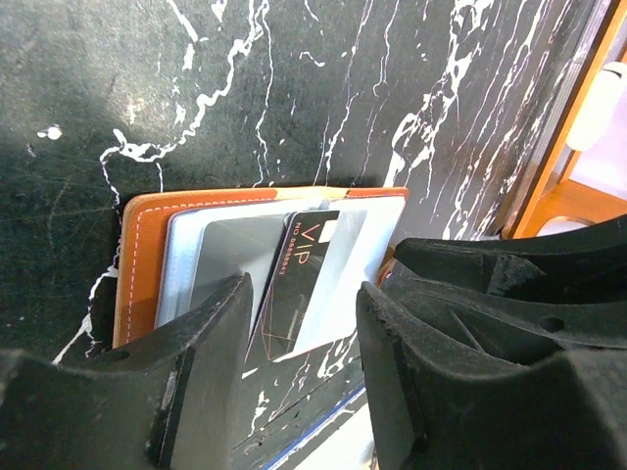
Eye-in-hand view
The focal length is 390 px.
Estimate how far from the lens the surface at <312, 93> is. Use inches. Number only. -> 5.5
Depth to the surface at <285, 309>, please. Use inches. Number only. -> 7.1
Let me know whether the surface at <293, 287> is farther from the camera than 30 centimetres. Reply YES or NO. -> NO.
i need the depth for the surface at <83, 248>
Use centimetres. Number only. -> 10.5
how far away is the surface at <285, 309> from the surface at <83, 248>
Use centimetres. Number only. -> 9.6
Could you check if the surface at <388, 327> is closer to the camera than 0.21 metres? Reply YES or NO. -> YES.
